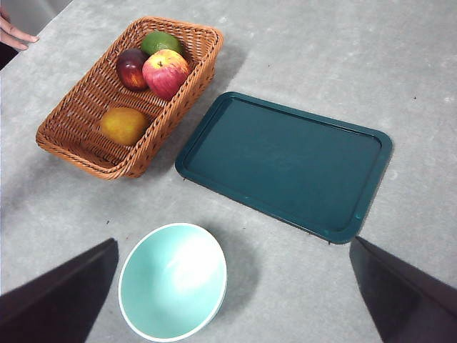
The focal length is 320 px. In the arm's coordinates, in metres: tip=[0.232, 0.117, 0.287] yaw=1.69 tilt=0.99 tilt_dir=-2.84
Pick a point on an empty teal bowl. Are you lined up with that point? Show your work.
Empty teal bowl: pixel (173, 282)
Going straight down, the gripper lands at: (301, 337)
Offset right in the image ≈ -0.148 m
Offset up in the image ≈ 0.063 m
Image right, in the arm's axes = (cos(yaw), sin(yaw)) = (cos(1.69), sin(1.69)) = (-0.119, 0.993)
Image up, in the arm's axes = (-sin(yaw), cos(yaw)) = (-0.993, -0.119)
Move = offset right * image right + offset up * image up = -0.148 * (-0.119, 0.993) + 0.063 * (-0.993, -0.119) = (-0.045, -0.154) m
Goal = tip + move = (0.232, 0.117) + (-0.045, -0.154) = (0.187, -0.037) m
Distance to move = sqrt((-0.045)^2 + (-0.154)^2) = 0.160 m
Lined up (within 0.02 m)? 0.160 >= 0.02, so no
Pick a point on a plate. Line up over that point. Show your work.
Plate: pixel (285, 161)
Going straight down, the gripper lands at: (301, 337)
Offset right in the image ≈ 0.005 m (measured parallel to the ground, though from here the point appears left of the landing spot)
Offset up in the image ≈ 0.212 m
Image right, in the arm's axes = (cos(yaw), sin(yaw)) = (cos(1.69), sin(1.69)) = (-0.119, 0.993)
Image up, in the arm's axes = (-sin(yaw), cos(yaw)) = (-0.993, -0.119)
Move = offset right * image right + offset up * image up = 0.005 * (-0.119, 0.993) + 0.212 * (-0.993, -0.119) = (-0.211, -0.020) m
Goal = tip + move = (0.232, 0.117) + (-0.211, -0.020) = (0.021, 0.097) m
Distance to move = sqrt((-0.211)^2 + (-0.020)^2) = 0.212 m
Already lined up (within 0.02 m)? 0.212 >= 0.02, so no
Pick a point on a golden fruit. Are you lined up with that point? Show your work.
Golden fruit: pixel (123, 125)
Going straight down, the gripper lands at: (301, 337)
Offset right in the image ≈ -0.224 m
Offset up in the image ≈ 0.280 m
Image right, in the arm's axes = (cos(yaw), sin(yaw)) = (cos(1.69), sin(1.69)) = (-0.119, 0.993)
Image up, in the arm's axes = (-sin(yaw), cos(yaw)) = (-0.993, -0.119)
Move = offset right * image right + offset up * image up = -0.224 * (-0.119, 0.993) + 0.280 * (-0.993, -0.119) = (-0.251, -0.256) m
Goal = tip + move = (0.232, 0.117) + (-0.251, -0.256) = (-0.019, -0.139) m
Distance to move = sqrt((-0.251)^2 + (-0.256)^2) = 0.359 m
Lined up (within 0.02 m)? 0.359 >= 0.02, so no
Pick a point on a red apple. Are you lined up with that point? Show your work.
Red apple: pixel (166, 71)
Going straight down, the gripper lands at: (301, 337)
Offset right in the image ≈ -0.150 m
Offset up in the image ≈ 0.343 m
Image right, in the arm's axes = (cos(yaw), sin(yaw)) = (cos(1.69), sin(1.69)) = (-0.119, 0.993)
Image up, in the arm's axes = (-sin(yaw), cos(yaw)) = (-0.993, -0.119)
Move = offset right * image right + offset up * image up = -0.150 * (-0.119, 0.993) + 0.343 * (-0.993, -0.119) = (-0.323, -0.190) m
Goal = tip + move = (0.232, 0.117) + (-0.323, -0.190) = (-0.091, -0.073) m
Distance to move = sqrt((-0.323)^2 + (-0.190)^2) = 0.375 m
Lined up (within 0.02 m)? 0.375 >= 0.02, so no
